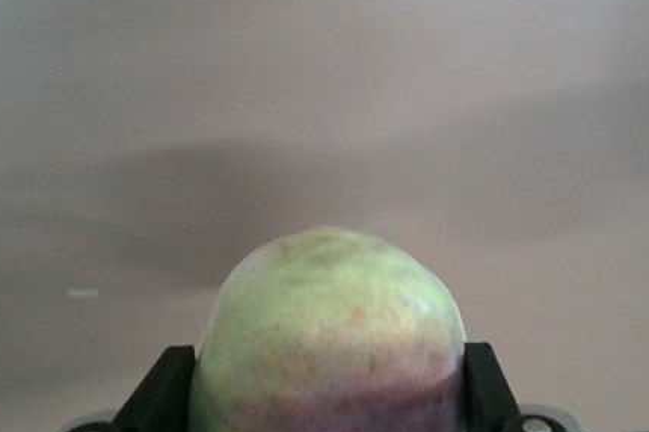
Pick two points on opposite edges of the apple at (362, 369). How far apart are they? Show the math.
Actual size: about 6.5 cm
Opposite edges: (195, 369), (461, 369)
Apparent size = 461 - 195 = 266 px
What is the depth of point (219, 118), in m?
0.26
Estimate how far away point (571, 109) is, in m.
0.28
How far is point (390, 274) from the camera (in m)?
0.14
